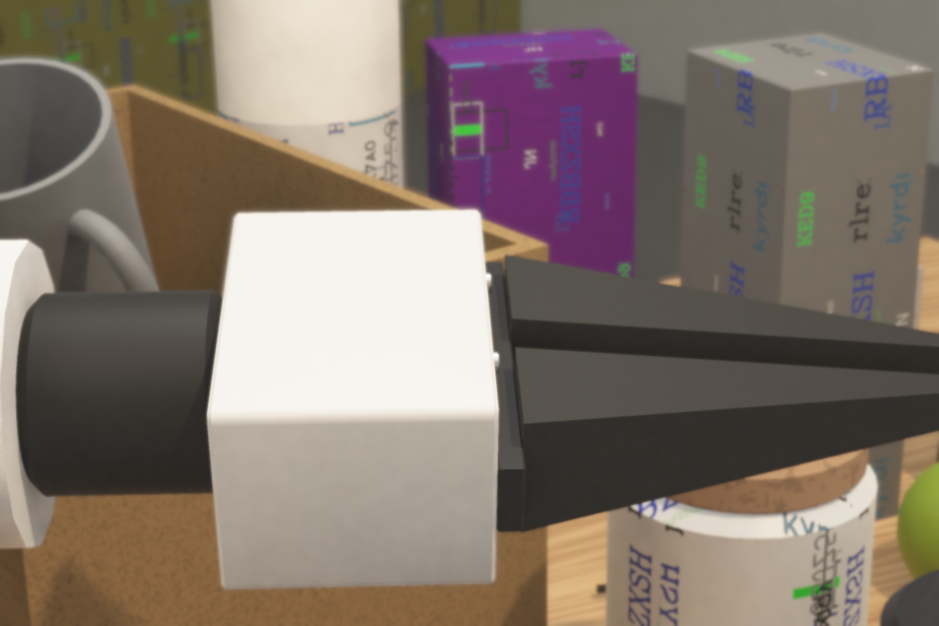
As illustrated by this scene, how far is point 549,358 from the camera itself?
1.355 ft

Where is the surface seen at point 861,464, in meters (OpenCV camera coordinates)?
(0.121, 0.047, 0.558)

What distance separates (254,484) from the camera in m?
0.386

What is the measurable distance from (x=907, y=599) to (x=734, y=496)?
0.194 ft

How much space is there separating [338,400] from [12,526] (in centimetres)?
8.3

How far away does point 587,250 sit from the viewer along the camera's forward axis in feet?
3.005

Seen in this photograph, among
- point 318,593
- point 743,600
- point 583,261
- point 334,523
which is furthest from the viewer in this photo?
point 583,261

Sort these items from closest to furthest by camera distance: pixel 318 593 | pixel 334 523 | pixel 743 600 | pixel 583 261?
1. pixel 334 523
2. pixel 743 600
3. pixel 318 593
4. pixel 583 261

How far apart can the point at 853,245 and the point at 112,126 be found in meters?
0.303

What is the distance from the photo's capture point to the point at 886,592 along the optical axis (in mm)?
734

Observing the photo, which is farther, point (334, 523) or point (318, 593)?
point (318, 593)

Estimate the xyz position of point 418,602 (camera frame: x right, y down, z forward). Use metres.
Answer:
(-0.018, 0.101, 0.632)

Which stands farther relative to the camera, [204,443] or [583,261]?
[583,261]

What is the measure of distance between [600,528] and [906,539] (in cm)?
13.8

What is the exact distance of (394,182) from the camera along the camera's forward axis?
0.868 m

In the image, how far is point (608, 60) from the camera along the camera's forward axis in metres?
0.883

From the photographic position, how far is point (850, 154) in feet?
2.358

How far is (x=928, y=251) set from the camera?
112.2 centimetres

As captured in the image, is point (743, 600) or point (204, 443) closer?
point (204, 443)

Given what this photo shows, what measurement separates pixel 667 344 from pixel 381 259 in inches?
2.81

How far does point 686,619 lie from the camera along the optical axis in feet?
1.831

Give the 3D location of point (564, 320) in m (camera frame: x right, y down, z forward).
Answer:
(0.022, 0.002, 0.427)

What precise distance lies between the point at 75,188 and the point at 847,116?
0.993 feet
